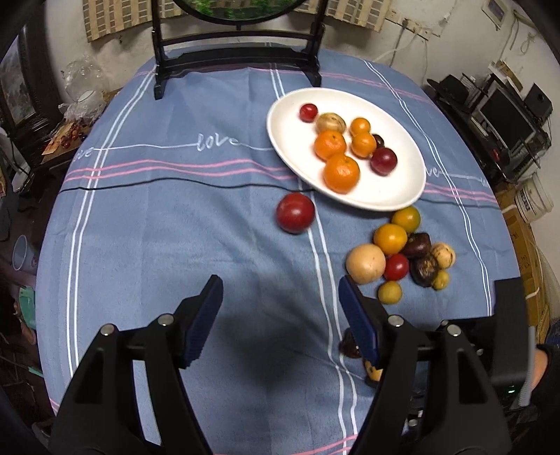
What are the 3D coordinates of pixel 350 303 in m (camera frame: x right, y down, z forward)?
(0.035, 0.041, 0.097)

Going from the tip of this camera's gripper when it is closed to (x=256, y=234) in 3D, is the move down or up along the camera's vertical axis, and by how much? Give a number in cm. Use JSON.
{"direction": "up", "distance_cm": 2.2}

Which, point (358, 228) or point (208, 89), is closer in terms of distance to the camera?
point (358, 228)

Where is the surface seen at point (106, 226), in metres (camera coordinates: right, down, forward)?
(-0.210, 0.006, 0.198)

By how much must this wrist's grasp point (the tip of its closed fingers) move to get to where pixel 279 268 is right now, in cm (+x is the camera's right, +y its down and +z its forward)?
(0.0, 1.2, 8.1)

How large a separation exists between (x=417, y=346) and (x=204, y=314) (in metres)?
0.088

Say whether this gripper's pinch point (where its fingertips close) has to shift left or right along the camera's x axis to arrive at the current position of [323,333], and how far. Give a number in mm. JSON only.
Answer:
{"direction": "right", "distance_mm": 43}

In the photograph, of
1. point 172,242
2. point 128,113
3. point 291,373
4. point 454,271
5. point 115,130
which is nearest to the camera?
point 291,373

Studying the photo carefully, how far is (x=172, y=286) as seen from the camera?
7.38 inches

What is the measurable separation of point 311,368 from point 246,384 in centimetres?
6.3

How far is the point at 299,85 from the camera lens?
0.394 m

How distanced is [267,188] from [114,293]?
0.706 ft

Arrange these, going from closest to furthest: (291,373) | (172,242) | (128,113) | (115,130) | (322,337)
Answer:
(291,373)
(322,337)
(172,242)
(115,130)
(128,113)

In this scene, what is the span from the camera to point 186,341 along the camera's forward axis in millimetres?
64

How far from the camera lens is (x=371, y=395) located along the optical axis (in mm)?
154

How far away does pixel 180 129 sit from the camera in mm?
283

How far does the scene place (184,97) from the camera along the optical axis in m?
0.323

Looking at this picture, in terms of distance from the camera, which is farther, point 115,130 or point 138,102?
point 138,102

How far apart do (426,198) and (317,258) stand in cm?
22.1

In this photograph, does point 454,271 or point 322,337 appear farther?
point 454,271

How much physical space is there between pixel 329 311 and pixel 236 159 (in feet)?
0.682

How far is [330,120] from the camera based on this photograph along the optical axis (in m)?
0.281

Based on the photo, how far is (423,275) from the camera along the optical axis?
0.693ft

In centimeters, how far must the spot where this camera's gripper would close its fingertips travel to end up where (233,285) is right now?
8.5

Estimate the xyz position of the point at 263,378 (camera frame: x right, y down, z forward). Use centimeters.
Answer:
(-1.5, 14.4, 15.9)

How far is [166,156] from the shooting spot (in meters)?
0.255

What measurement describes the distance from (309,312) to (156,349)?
165 millimetres
